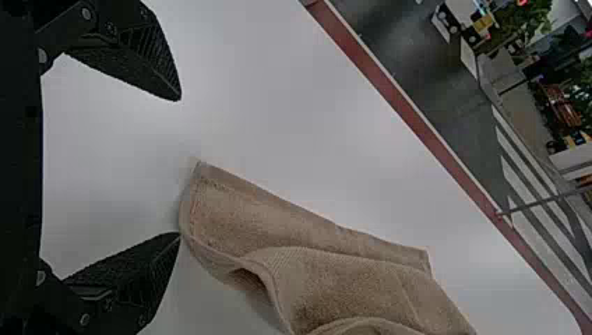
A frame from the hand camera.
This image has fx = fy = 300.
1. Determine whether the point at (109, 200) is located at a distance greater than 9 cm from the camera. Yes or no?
Yes
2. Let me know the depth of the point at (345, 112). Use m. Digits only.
0.447
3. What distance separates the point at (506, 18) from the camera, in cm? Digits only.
753.0
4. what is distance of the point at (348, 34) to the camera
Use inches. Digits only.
109.4
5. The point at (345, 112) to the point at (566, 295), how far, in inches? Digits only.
172.3
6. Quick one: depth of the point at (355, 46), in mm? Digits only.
2738
